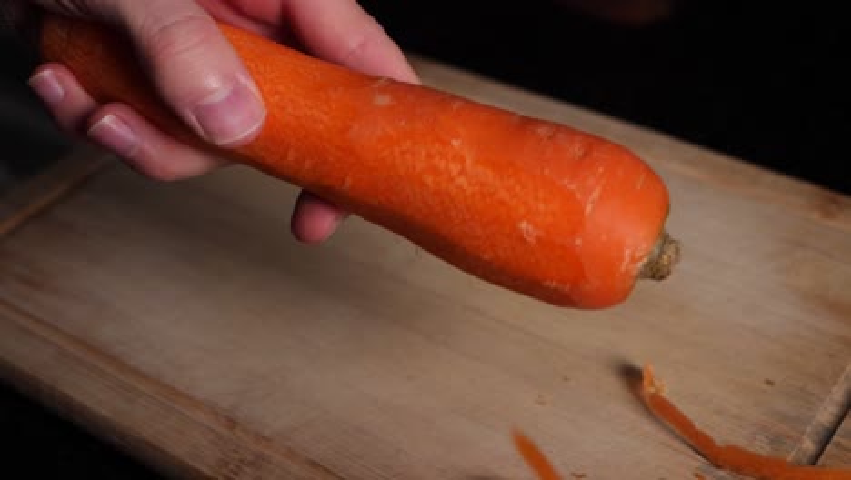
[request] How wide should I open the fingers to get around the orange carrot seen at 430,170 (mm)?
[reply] 36
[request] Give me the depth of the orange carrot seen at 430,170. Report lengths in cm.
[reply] 42.1
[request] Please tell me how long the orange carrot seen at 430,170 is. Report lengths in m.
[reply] 0.165
